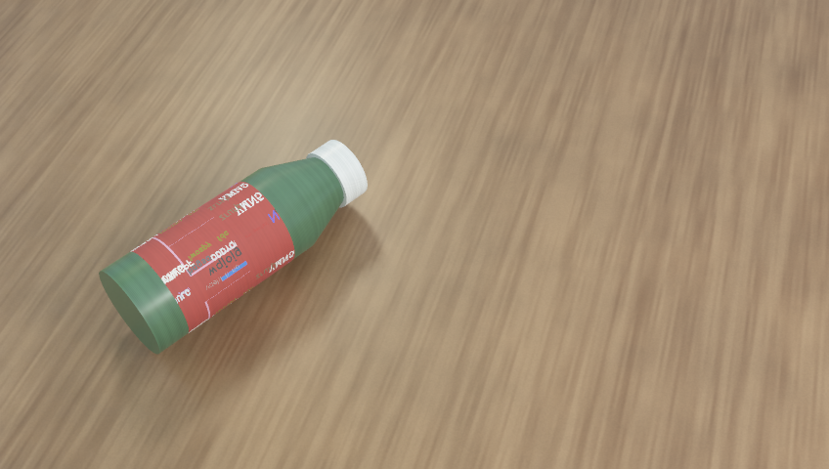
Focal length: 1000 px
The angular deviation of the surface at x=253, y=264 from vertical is 13°.
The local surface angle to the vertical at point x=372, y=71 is 90°.
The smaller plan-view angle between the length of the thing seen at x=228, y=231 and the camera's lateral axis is 43°.
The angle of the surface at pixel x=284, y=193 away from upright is 63°.
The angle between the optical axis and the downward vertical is 42°.
